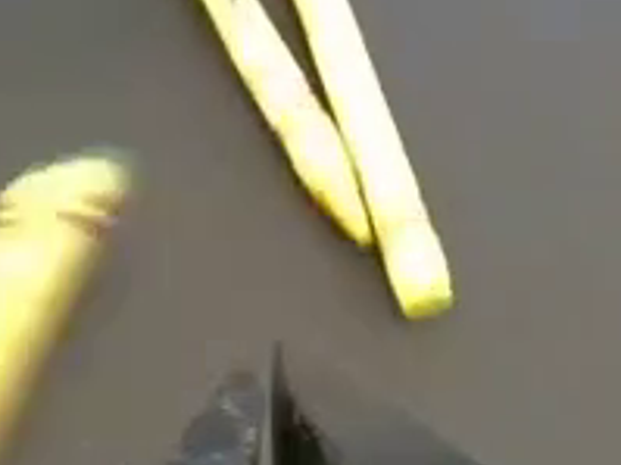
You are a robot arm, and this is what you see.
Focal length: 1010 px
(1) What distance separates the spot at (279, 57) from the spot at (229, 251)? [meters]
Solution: 0.036 m
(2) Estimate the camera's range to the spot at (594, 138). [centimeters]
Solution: 18.4 cm
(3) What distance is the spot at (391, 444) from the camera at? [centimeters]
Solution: 8.3 cm
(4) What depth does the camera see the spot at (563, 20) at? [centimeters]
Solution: 19.7 cm
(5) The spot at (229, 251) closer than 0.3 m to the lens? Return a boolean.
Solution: true
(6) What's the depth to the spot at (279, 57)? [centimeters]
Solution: 17.6 cm
